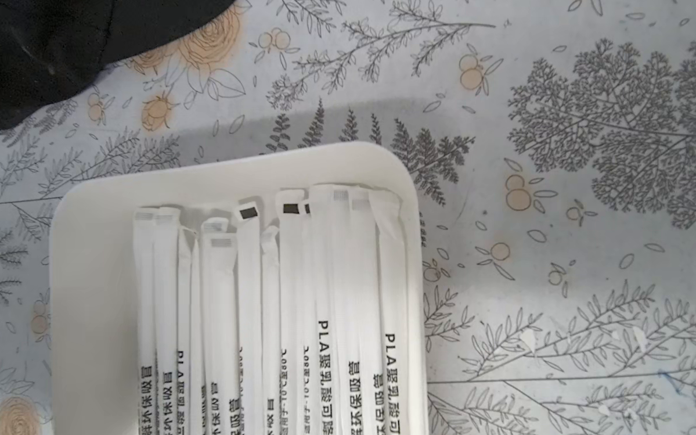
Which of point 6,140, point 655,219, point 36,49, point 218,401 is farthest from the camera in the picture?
point 6,140

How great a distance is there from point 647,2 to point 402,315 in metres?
0.17

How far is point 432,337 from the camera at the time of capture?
0.18 m

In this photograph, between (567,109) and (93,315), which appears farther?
(93,315)

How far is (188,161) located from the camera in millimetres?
238

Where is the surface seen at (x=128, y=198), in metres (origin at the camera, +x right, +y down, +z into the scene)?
(-0.119, -0.008, 0.226)

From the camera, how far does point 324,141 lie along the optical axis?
213 millimetres

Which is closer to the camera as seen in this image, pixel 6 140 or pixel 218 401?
pixel 218 401

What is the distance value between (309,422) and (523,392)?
0.346ft

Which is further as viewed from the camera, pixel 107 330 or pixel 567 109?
pixel 107 330

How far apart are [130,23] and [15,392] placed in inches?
8.92

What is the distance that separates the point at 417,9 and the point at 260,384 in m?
0.20

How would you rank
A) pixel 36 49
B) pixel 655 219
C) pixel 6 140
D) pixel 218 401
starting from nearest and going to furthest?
pixel 655 219 < pixel 218 401 < pixel 36 49 < pixel 6 140

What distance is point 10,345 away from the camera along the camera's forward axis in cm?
26.4

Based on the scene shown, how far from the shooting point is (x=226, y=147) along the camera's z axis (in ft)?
0.76

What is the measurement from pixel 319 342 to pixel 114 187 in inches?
5.10

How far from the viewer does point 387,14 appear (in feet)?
0.69

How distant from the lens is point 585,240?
0.553 feet

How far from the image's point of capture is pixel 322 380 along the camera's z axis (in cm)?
19.1

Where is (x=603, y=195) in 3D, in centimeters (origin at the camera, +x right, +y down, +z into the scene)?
(11.5, -0.9, 16.9)

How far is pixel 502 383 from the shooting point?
0.561ft

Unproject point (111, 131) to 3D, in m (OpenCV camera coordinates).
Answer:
(-0.143, -0.047, 0.257)

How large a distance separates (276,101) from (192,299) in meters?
0.11
